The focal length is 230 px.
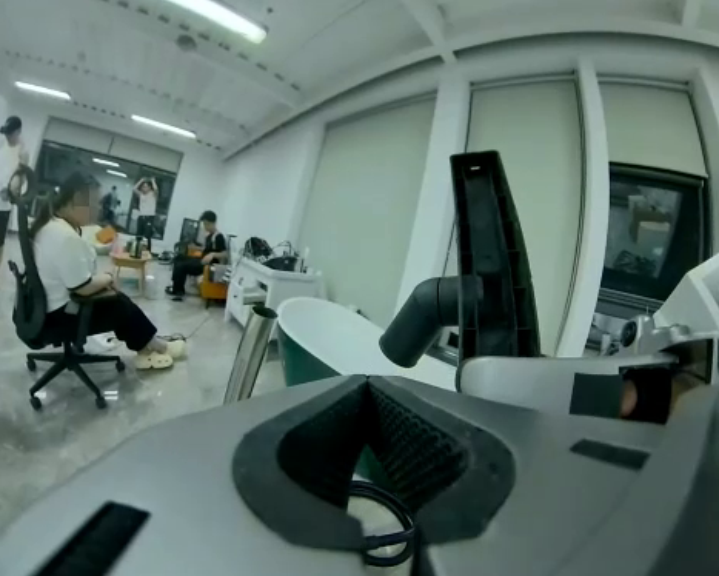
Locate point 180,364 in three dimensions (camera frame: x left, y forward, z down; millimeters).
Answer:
(1286, 1435, 581)

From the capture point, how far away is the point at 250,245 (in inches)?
86.07

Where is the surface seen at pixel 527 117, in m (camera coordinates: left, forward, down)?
(-1.126, 1.093, -1.106)

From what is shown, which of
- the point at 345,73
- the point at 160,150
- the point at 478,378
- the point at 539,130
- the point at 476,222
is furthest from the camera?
the point at 160,150

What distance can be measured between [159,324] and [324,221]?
1.93 metres

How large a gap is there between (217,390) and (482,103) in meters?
2.73

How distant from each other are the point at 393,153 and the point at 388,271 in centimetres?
105.2

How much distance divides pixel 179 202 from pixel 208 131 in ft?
5.10

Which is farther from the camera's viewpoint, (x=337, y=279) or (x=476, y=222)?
(x=337, y=279)

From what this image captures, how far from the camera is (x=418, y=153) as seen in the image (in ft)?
5.44

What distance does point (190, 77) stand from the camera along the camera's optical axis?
6.188ft

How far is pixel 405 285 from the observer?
1531 mm

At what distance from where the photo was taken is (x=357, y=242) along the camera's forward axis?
2028mm

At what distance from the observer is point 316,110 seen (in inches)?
92.77

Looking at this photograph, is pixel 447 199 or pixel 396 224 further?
pixel 396 224

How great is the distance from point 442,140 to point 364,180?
849 millimetres

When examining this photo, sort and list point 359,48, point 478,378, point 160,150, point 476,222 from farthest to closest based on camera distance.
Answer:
point 160,150 → point 359,48 → point 476,222 → point 478,378

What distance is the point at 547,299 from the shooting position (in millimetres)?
1098

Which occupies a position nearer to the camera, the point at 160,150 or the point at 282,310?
the point at 282,310

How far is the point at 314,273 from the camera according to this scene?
2062 millimetres

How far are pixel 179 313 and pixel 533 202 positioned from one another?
324.9 centimetres

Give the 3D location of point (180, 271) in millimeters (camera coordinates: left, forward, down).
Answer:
(2189, 2454, -151)

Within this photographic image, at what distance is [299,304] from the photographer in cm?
148.6
